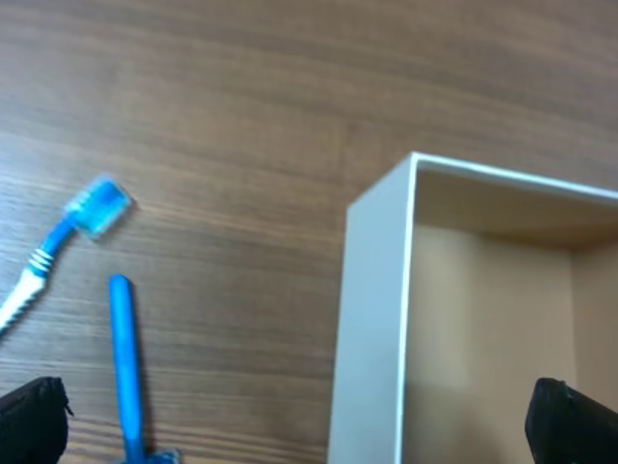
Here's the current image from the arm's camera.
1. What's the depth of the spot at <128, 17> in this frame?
It's 33.2 centimeters away.
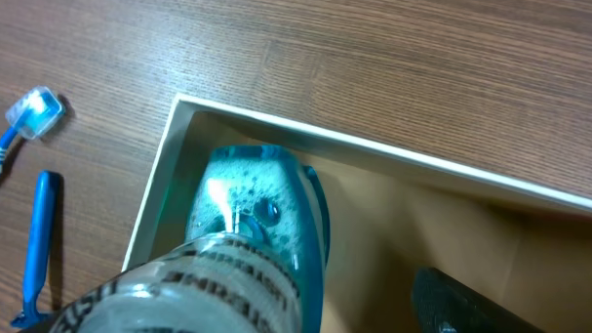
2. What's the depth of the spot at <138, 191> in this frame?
It's 22.6 centimeters away.
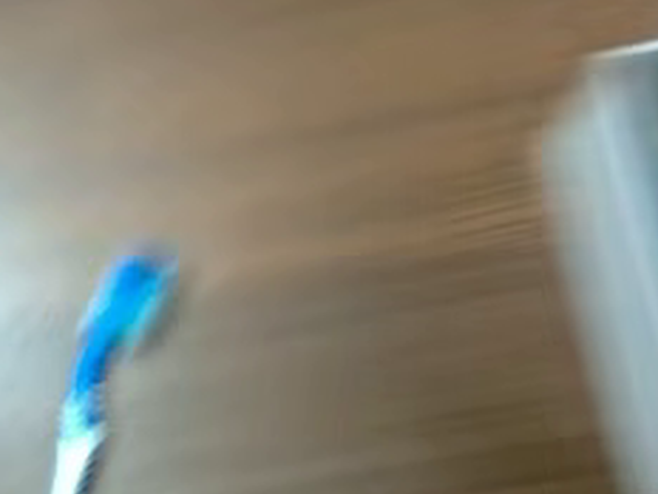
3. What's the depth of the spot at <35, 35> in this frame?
It's 36.7 centimeters away.
